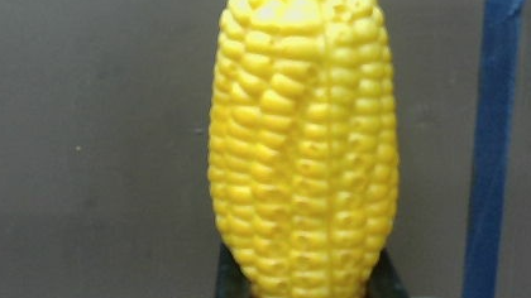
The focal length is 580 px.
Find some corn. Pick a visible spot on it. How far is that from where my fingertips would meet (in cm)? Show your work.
Where the fingertips would meet: at (300, 276), depth ≈ 16.0 cm
Corn: at (304, 145), depth ≈ 12.2 cm
Forward = object depth - fingertip depth = 12.2 - 16.0 = -3.8 cm
Right of the fingertips ≈ -0.2 cm
Down from the fingertips ≈ -4.1 cm
Distance = sqrt(forward^2 + right^2 + down^2) = sqrt((-3.8)^2 + (-0.2)^2 + (-4.1)^2) = 5.6 cm
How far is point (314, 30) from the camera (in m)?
0.119
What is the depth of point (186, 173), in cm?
18.2
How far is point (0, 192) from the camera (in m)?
0.189
